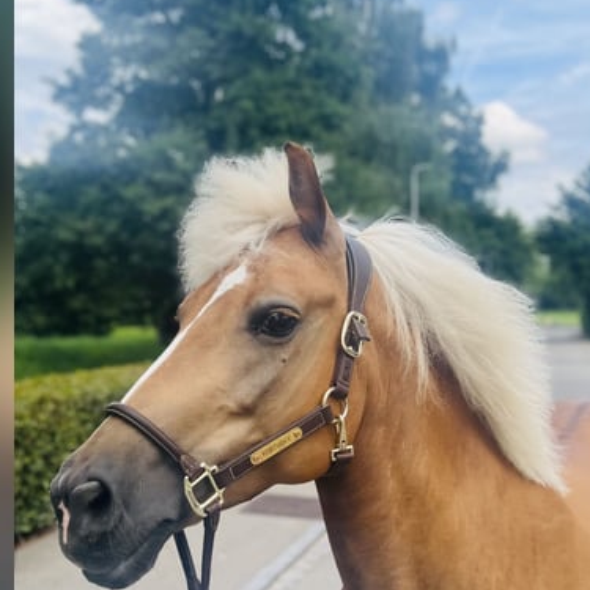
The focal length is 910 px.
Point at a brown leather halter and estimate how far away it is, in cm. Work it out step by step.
Position in the image: (277, 442)
Edges: (177, 546), (368, 257)
Size in pixels = √((368 - 177)² + (546 - 257)²) = 346 px
Physical size ≈ 46.0 cm
Depth = focal length · physical size / size in pixels = 910 · 46.0 / 346 = 121.0 cm
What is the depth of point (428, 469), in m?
1.329
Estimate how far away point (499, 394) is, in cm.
139.1
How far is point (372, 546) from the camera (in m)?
1.315
